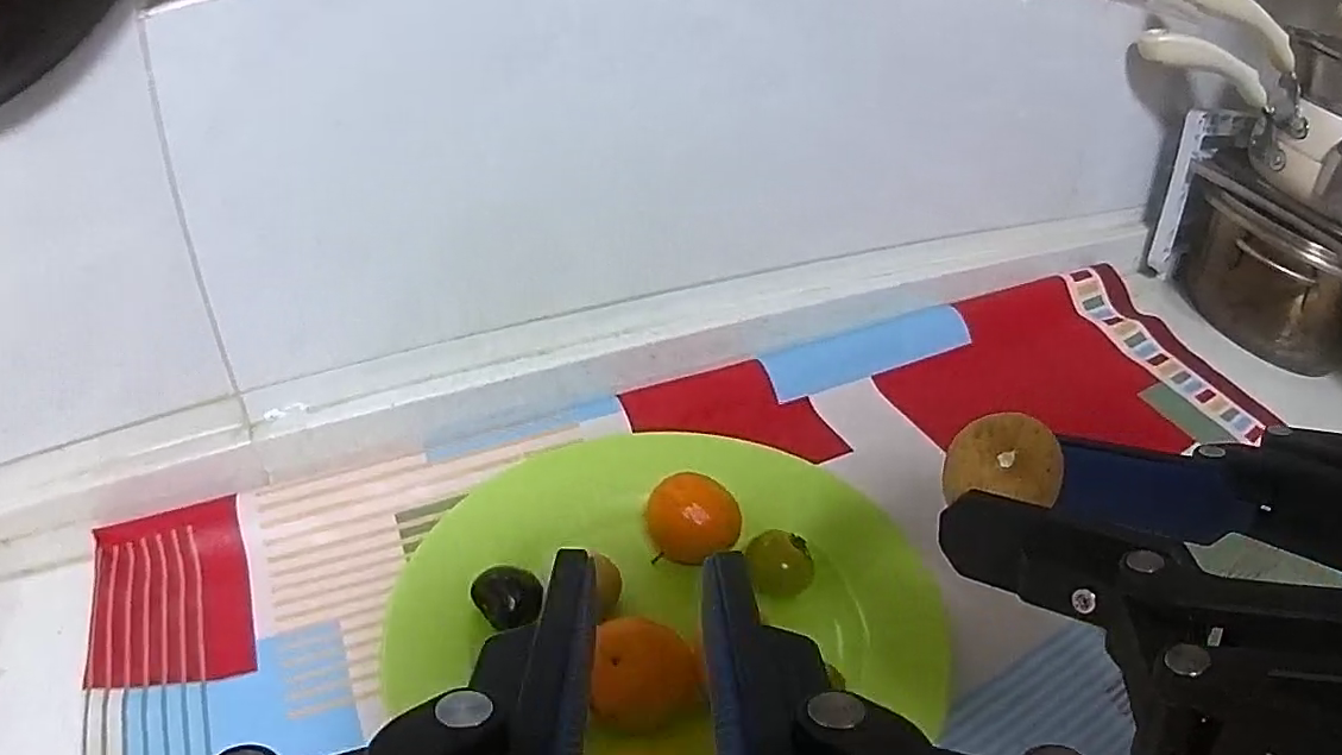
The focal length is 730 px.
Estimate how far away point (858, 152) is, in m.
0.389
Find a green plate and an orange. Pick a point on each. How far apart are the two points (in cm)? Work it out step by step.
Green plate: pixel (877, 617), depth ≈ 27.3 cm
Orange: pixel (692, 515), depth ≈ 29.1 cm
Difference in the image plane ≈ 8.5 cm
Depth difference = 29.1 - 27.3 = 1.8 cm
Total distance = sqrt(difference in the image plane^2 + depth difference^2) = sqrt(8.5^2 + 1.8^2) = 8.7 cm
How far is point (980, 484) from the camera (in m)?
0.138
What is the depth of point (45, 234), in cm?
23.0
